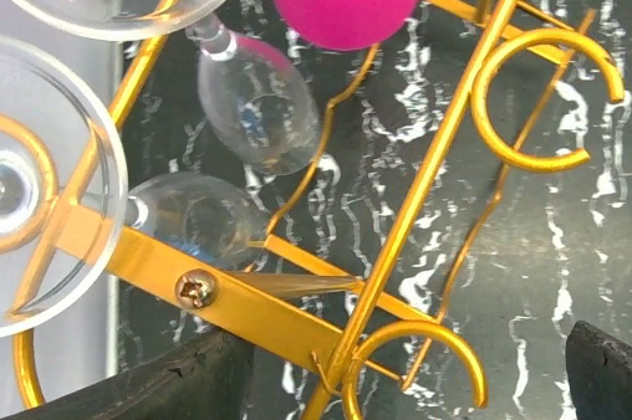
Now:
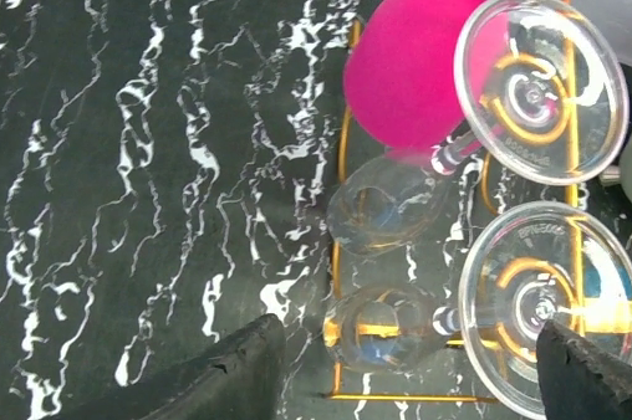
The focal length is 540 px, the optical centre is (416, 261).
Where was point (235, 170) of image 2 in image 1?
[353, 167]
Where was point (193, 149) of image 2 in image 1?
[310, 154]
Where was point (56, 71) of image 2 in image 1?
[177, 108]
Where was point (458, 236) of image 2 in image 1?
[607, 189]
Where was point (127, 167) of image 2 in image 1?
[255, 186]
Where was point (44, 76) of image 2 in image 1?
[169, 115]
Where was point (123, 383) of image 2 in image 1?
[291, 391]
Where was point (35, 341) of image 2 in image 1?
hidden
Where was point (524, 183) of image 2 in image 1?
out of view
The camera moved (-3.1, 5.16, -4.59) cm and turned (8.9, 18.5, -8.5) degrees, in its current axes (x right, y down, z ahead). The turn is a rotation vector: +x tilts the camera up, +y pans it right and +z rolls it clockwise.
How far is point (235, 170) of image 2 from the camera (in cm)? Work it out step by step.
Same point in image 1: (353, 167)
Lens distortion: small
Corrected for the turn = (353, 167) rotated by (-8.9, -18.5, 8.5) degrees = (176, 225)
Shift in x = 176 − 235 = -59 px
Pixels from centre = 176 − 416 = -240 px
Depth = (focal length × move right − pixels from centre × move ahead) ÷ shift = (540 × (-3.1) − (-240) × (-4.59)) ÷ (-59) = (-1674 − 1101.6) ÷ (-59) = -2775.6 ÷ (-59) = 47.0 cm
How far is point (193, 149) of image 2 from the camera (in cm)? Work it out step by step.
Same point in image 1: (310, 154)
Lens distortion: small
Corrected for the turn = (310, 154) rotated by (-8.9, -18.5, 8.5) degrees = (128, 202)
Shift in x = 128 − 193 = -65 px
Pixels from centre = 128 − 416 = -288 px
Depth = (focal length × move right − pixels from centre × move ahead) ÷ shift = (540 × (-3.1) − (-288) × (-4.59)) ÷ (-65) = (-1674 − 1321.92) ÷ (-65) = -2995.92 ÷ (-65) = 46.1 cm
